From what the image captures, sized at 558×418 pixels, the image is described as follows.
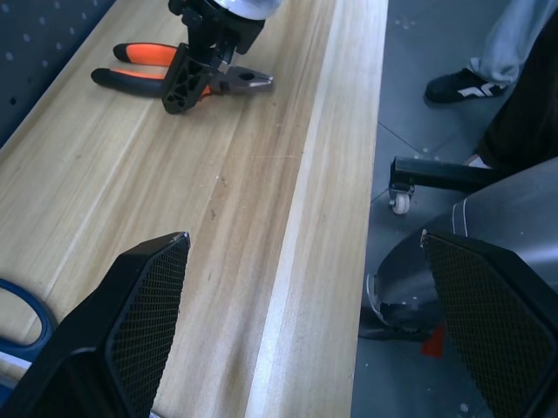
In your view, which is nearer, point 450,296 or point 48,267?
point 450,296

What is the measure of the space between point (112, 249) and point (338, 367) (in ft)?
0.528

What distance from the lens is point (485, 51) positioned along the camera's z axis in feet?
3.439

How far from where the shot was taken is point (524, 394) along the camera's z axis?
62mm

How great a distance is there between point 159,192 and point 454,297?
0.692 feet

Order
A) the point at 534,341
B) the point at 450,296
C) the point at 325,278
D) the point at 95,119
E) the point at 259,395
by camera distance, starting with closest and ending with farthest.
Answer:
1. the point at 534,341
2. the point at 450,296
3. the point at 259,395
4. the point at 325,278
5. the point at 95,119

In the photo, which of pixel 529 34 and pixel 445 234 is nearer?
pixel 445 234

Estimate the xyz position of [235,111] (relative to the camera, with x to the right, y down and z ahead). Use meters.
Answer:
(-0.035, -0.082, 0.285)

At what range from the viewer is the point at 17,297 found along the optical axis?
215mm

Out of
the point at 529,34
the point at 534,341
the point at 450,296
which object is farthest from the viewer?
the point at 529,34

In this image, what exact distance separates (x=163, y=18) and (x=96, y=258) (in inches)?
10.30

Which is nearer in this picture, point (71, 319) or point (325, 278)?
point (71, 319)

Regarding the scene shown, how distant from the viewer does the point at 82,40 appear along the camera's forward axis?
33.7cm

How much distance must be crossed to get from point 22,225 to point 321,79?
0.259 m

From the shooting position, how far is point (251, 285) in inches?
8.43

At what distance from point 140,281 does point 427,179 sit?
89.6 centimetres

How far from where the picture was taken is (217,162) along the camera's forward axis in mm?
260

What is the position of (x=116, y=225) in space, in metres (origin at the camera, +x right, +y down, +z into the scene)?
(-0.112, 0.010, 0.237)

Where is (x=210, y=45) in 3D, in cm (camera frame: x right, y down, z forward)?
(-4.6, -11.3, 23.4)

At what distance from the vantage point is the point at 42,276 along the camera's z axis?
0.221m

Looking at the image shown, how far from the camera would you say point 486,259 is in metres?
0.074

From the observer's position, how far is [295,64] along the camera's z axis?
311mm

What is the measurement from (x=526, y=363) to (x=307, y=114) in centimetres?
24.4
